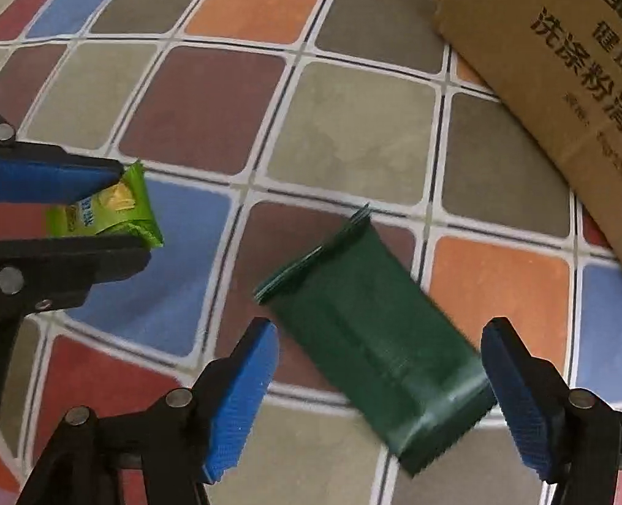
### Which one is farther, camera-wise: pixel (432, 91) or the dark-green snack packet at (381, 344)?
Pixel (432, 91)

### please estimate depth for pixel (387, 259)
Roughly is fine.
131 millimetres

### Checking: how far is pixel (368, 165) from my camera right now? Roughly is fine.
151 millimetres

### How much farther from the viewer is pixel (101, 100) than pixel (587, 75)? Roughly is fine.
62 millimetres

